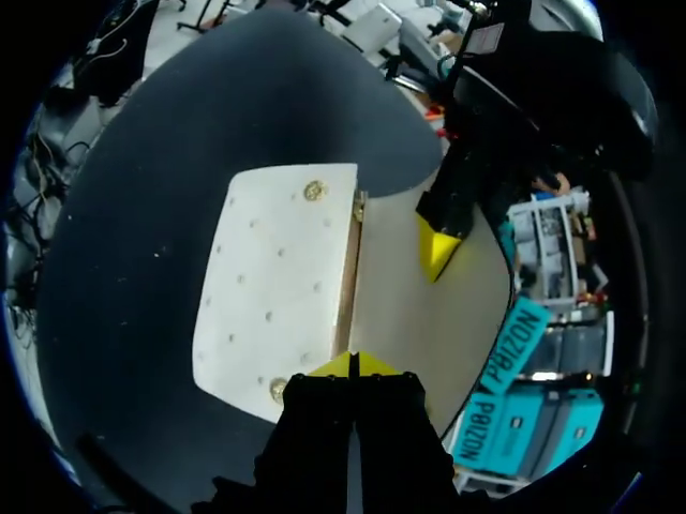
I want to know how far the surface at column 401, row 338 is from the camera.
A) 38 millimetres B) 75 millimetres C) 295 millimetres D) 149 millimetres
D
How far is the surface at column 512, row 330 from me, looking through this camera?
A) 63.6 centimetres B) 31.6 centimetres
A
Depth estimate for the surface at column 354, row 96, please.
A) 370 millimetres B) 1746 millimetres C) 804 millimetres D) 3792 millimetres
A
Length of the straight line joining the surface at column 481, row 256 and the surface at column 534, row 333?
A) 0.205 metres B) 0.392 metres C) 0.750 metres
C
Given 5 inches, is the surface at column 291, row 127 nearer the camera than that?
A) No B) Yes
A
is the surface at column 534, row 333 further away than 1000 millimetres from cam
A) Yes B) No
B
